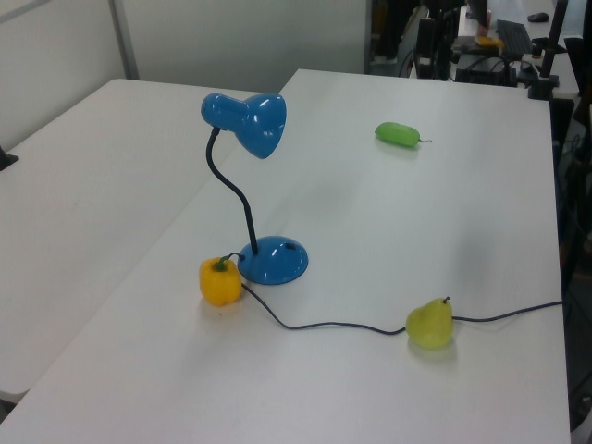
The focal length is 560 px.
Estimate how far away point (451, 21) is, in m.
0.99
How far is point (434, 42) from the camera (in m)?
0.97
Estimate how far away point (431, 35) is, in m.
0.94
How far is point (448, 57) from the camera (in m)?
1.05
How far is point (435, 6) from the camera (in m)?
0.95
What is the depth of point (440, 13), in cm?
95.6
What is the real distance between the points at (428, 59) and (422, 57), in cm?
1.2
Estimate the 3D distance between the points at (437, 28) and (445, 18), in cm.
3.1
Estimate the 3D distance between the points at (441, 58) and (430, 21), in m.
0.14
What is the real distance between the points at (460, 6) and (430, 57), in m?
0.09
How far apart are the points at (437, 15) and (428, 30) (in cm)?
3.8
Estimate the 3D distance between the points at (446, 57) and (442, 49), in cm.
1.7
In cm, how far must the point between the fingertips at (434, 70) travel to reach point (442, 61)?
4.4
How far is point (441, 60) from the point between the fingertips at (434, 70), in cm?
4.4
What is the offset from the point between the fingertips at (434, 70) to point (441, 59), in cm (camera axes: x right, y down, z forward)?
2.1, -2.8, 2.7
